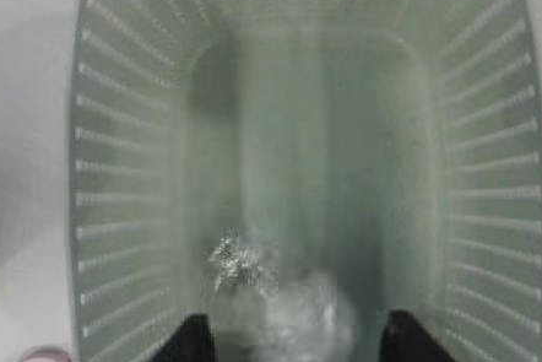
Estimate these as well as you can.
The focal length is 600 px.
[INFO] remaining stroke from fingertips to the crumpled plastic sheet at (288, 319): 5.4 inches
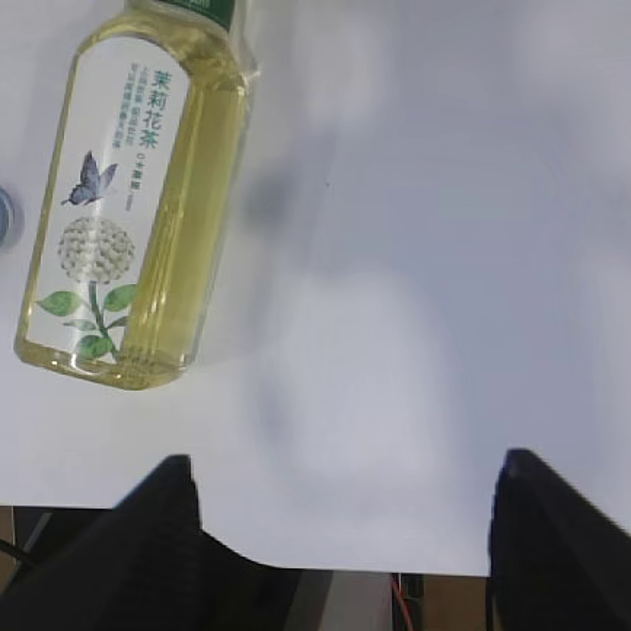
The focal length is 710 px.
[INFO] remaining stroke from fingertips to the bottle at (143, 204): 6.3 inches
